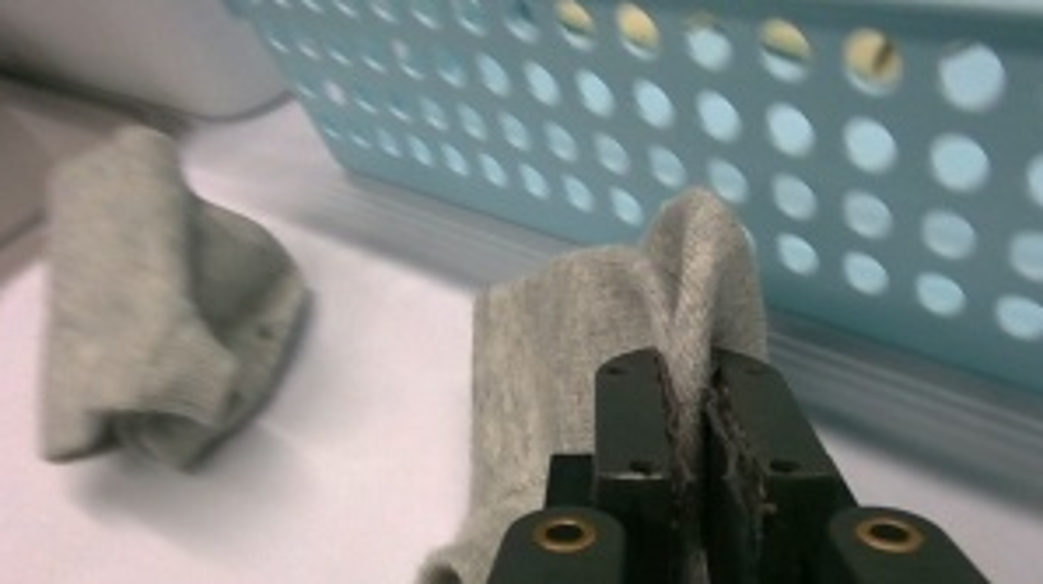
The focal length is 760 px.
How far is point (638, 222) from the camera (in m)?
0.184
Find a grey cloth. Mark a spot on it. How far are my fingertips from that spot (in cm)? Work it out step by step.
Where the fingertips would meet: at (677, 408), depth: about 11.2 cm
Grey cloth: at (180, 288), depth: about 17.5 cm
Forward = object depth - fingertip depth = 17.5 - 11.2 = 6.3 cm
Right of the fingertips: about -11.0 cm
Down from the fingertips: about -2.4 cm
Total distance = sqrt(forward^2 + right^2 + down^2) = sqrt(6.3^2 + (-11.0)^2 + (-2.4)^2) = 12.9 cm
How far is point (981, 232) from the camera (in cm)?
12.9
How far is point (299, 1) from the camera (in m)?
0.200
